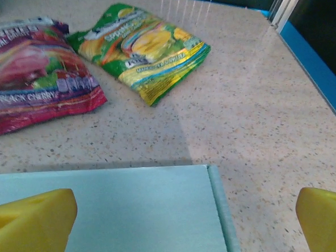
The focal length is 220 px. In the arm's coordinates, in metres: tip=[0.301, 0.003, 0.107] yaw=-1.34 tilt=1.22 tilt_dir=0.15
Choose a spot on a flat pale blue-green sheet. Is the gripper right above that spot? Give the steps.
Flat pale blue-green sheet: at (125, 207)
Where the gripper would land: (168, 236)
Offset right in the picture ≈ -0.027 m
Offset up in the picture ≈ 0.015 m
Picture right, in the arm's axes = (cos(yaw), sin(yaw)) = (cos(-1.34), sin(-1.34)) = (0.229, -0.973)
Picture up, in the arm's axes = (-sin(yaw), cos(yaw)) = (0.973, 0.229)
Move = offset right × picture right + offset up × picture up = -0.027 × (0.229, -0.973) + 0.015 × (0.973, 0.229) = (0.008, 0.030) m
New position = tip + move = (0.301, 0.003) + (0.008, 0.030) = (0.309, 0.033) m
Distance to move = √(0.008² + 0.030²) = 0.031 m
Lined up (within 0.02 m)? 0.031 ≥ 0.02, so no
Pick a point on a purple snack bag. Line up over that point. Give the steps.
Purple snack bag: at (40, 70)
Where the gripper would land: (168, 236)
Offset right in the picture ≈ -0.122 m
Offset up in the picture ≈ 0.127 m
Picture right, in the arm's axes = (cos(yaw), sin(yaw)) = (cos(-1.34), sin(-1.34)) = (0.229, -0.973)
Picture up, in the arm's axes = (-sin(yaw), cos(yaw)) = (0.973, 0.229)
Move = offset right × picture right + offset up × picture up = -0.122 × (0.229, -0.973) + 0.127 × (0.973, 0.229) = (0.096, 0.148) m
New position = tip + move = (0.301, 0.003) + (0.096, 0.148) = (0.397, 0.151) m
Distance to move = √(0.096² + 0.148²) = 0.176 m
Lined up before the move (within 0.02 m)? 0.176 ≥ 0.02, so no
